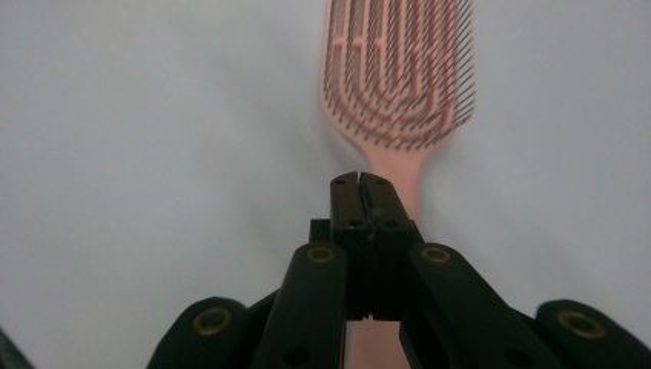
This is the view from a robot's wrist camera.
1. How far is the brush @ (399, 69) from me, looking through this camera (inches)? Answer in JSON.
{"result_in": 6.6}
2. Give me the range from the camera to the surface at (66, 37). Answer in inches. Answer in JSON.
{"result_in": 6.2}
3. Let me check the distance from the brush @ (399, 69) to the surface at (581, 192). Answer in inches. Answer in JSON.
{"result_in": 4.6}
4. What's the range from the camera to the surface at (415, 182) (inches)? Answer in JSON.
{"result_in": 6.1}
